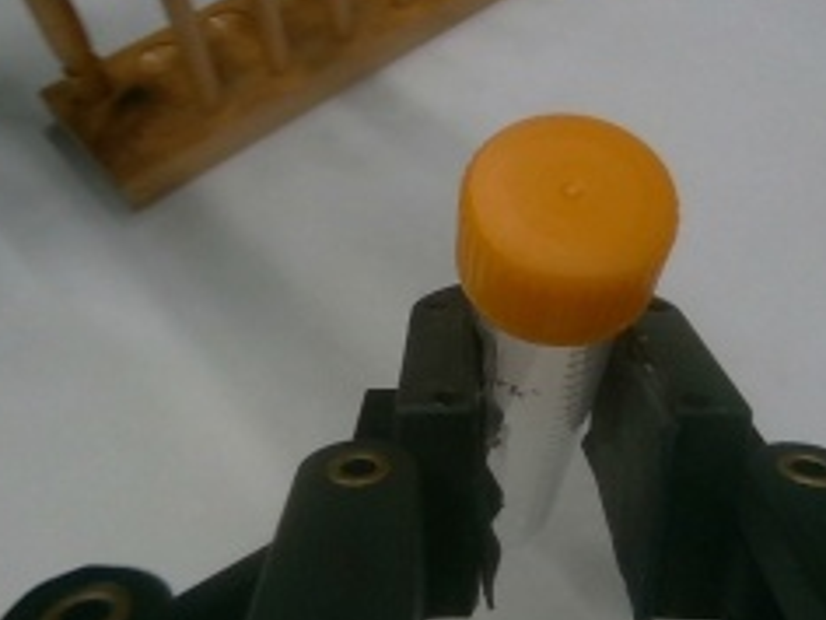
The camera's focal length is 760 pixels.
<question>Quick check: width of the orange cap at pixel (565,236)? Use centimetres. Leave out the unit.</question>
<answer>1.6</answer>
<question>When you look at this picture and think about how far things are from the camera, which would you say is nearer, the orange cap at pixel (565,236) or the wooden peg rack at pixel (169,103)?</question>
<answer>orange cap</answer>
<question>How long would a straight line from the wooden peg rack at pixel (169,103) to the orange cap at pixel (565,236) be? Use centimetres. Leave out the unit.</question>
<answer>26.7</answer>
